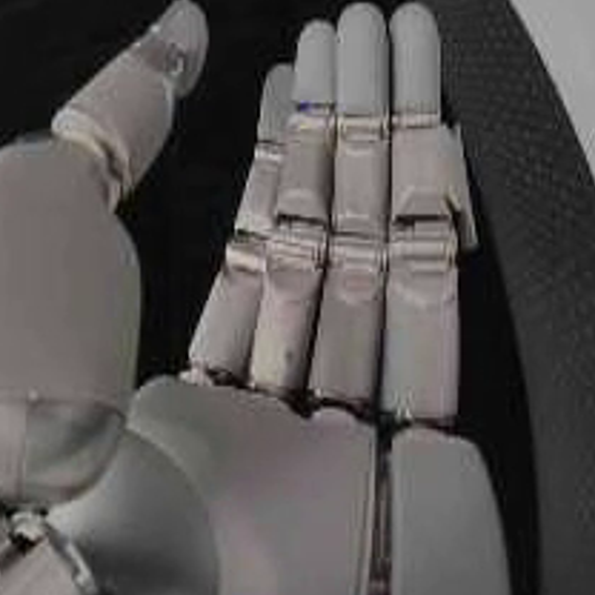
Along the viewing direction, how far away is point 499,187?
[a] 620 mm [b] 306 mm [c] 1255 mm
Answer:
[b] 306 mm
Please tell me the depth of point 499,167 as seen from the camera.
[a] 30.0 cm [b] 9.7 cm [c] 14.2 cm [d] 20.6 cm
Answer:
[a] 30.0 cm
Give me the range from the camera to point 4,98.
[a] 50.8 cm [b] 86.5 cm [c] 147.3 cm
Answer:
[b] 86.5 cm
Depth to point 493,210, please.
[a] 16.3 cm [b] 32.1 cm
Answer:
[b] 32.1 cm
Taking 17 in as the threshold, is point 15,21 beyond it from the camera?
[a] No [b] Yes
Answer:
[b] Yes
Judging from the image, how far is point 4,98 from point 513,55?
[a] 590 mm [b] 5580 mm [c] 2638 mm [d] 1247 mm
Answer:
[d] 1247 mm
